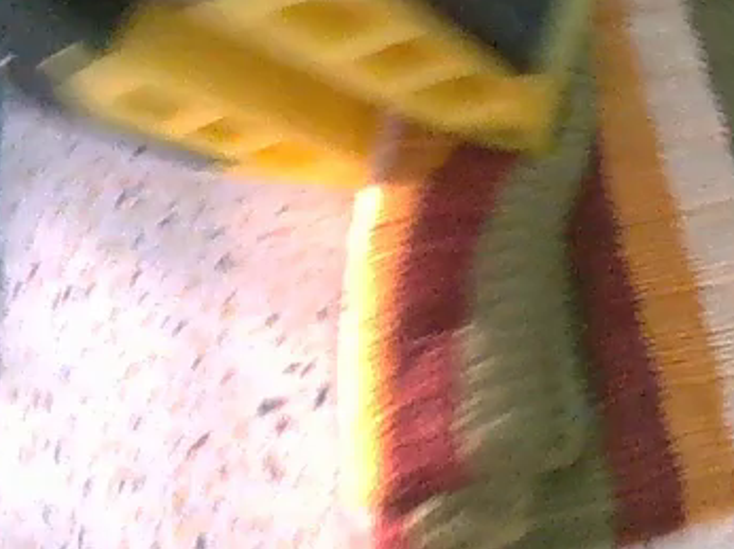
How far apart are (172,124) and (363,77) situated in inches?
1.37

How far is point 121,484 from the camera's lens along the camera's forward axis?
0.158 metres

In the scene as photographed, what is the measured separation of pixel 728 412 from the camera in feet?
0.375

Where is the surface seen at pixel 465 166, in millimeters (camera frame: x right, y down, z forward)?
(14, -15, 117)

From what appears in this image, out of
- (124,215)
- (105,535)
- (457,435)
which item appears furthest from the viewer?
(124,215)

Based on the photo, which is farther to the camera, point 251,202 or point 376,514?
point 251,202

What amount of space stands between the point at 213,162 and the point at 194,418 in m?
0.049

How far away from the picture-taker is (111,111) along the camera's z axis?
11.8 centimetres

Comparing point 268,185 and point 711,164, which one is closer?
point 711,164

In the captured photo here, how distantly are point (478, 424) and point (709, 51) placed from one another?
3.05 inches

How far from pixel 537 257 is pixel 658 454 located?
0.033m

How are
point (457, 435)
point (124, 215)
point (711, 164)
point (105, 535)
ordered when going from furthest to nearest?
point (124, 215) > point (105, 535) > point (711, 164) > point (457, 435)

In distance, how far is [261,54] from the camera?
114 millimetres

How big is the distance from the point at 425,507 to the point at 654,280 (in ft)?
0.163

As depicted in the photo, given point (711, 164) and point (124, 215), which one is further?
point (124, 215)

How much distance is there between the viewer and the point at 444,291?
110mm

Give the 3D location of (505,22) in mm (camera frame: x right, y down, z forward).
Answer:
(15, -27, 90)

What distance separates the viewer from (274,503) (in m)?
0.143

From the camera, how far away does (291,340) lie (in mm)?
153

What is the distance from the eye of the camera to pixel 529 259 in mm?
114

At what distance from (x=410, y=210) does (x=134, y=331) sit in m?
0.078

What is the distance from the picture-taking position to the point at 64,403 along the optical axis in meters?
0.171

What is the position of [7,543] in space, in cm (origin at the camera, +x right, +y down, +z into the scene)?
(-7.0, 5.3, 16.4)
